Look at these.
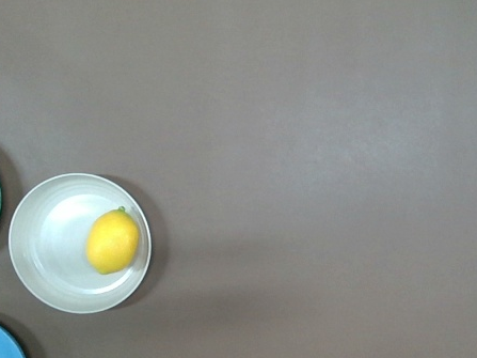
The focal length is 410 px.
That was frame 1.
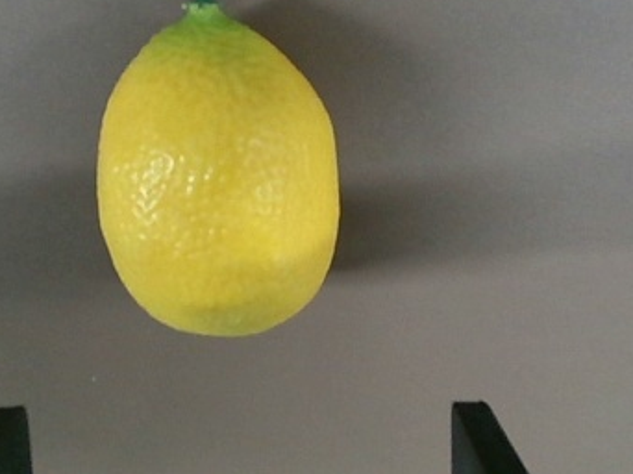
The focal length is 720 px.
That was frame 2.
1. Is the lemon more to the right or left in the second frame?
left
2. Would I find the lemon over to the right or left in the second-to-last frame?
left
